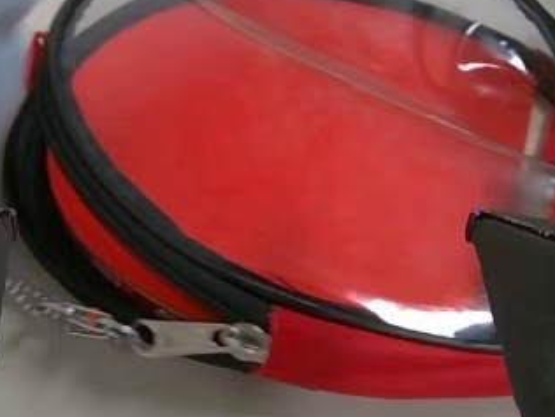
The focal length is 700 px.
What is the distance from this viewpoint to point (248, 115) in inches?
7.54

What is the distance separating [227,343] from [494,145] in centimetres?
9.4

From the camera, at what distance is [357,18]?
222 mm

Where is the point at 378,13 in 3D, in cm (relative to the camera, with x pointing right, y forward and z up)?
(3.2, 22.4, 6.3)

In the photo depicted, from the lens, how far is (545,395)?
0.090m

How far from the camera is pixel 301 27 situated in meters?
0.217

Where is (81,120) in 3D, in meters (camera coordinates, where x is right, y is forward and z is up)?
(-0.050, 0.172, 0.022)

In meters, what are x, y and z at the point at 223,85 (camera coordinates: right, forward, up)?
(-0.015, 0.196, 0.035)

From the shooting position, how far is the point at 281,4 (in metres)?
0.221

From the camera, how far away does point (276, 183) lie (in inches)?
7.02

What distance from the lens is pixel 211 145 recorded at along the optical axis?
18.2cm

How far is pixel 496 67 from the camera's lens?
0.720 feet

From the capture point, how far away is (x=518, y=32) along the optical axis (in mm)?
226

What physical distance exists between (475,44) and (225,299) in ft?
0.396
